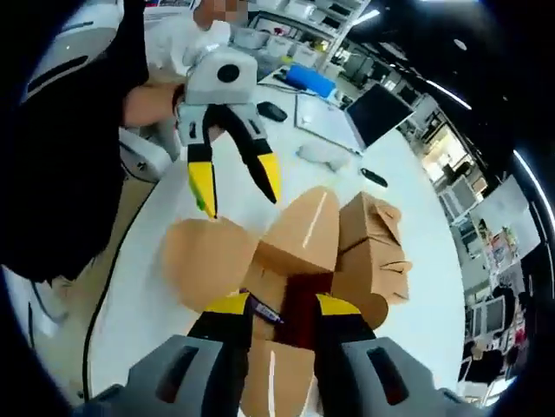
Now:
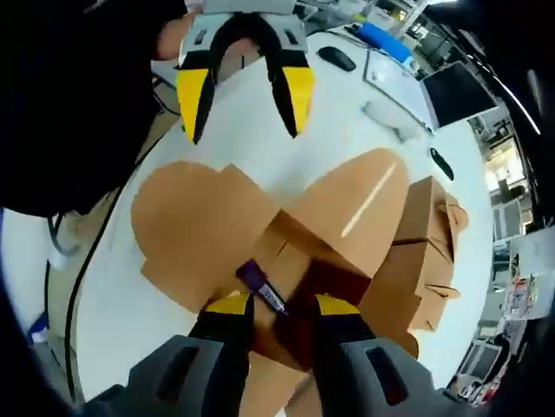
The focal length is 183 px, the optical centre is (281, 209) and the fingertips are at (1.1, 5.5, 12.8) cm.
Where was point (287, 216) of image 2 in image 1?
[265, 244]
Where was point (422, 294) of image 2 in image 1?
[379, 274]
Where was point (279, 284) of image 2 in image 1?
[269, 301]
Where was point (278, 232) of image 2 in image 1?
[259, 260]
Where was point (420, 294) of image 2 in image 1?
[377, 275]
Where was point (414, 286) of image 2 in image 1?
[371, 271]
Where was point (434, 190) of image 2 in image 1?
[366, 201]
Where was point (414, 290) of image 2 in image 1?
[371, 274]
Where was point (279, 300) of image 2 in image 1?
[273, 312]
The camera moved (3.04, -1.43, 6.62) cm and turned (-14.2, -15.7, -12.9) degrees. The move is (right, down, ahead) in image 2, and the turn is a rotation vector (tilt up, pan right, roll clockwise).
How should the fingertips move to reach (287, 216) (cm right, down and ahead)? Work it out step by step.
Same point in image 1: (265, 244)
Lens distortion: small
With the camera's turn undone = (265, 244) rotated by (14.2, 15.7, 12.9) degrees = (313, 200)
Shift in x = 313 - 287 = 26 px
Pixels from centre = 313 - 281 = 32 px
Depth = (focal length * move right - pixels from centre * move ahead) / shift = (183 * 3.04 - 32 * 6.62) / 26 = (556.32 - 211.84) / 26 = 344.48 / 26 = 13.2 cm
Right of the camera = (x - centre x) * depth / focal length = (287 - 281) * 13.2 / 183 = 0.4 cm
Down from the camera = (y - centre y) * depth / focal length = (216 - 209) * 13.2 / 183 = 0.5 cm
From the fingertips = (right, down, depth) - fingertips = (0.4, 0.5, 13.2) - (1.1, 5.5, 12.8) = (-0.7, -5.0, 0.4) cm
Between the fingers? no
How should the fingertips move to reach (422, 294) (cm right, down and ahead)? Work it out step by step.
Same point in image 1: (379, 274)
Lens distortion: too large to triangulate
Depth by eye ~ 14.0 cm
Right of the camera ~ 15.6 cm
Down from the camera ~ 9.4 cm
From the fingertips = (right, down, depth) - fingertips = (15.6, 9.4, 14.0) - (1.1, 5.5, 12.8) = (14.5, 3.9, 1.2) cm
Between the fingers? no
